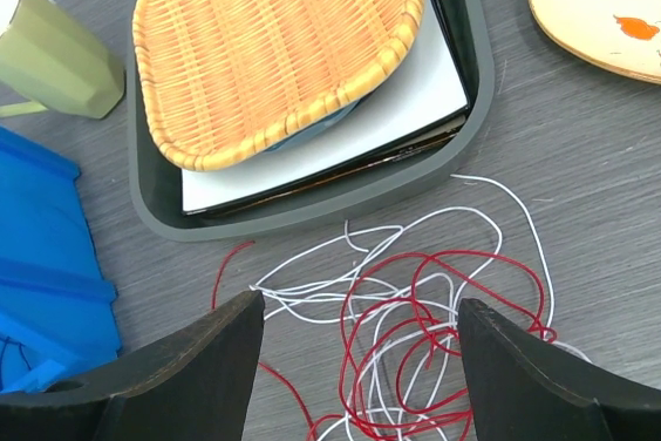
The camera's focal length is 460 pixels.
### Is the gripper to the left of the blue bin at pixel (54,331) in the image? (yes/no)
No

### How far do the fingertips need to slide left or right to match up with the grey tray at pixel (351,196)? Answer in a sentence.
Seen from the wrist camera, the grey tray at pixel (351,196) is offset from the fingertips by 7 millimetres to the left.

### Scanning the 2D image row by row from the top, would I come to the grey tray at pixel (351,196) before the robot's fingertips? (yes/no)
Yes.

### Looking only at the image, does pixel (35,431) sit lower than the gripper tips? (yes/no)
Yes.

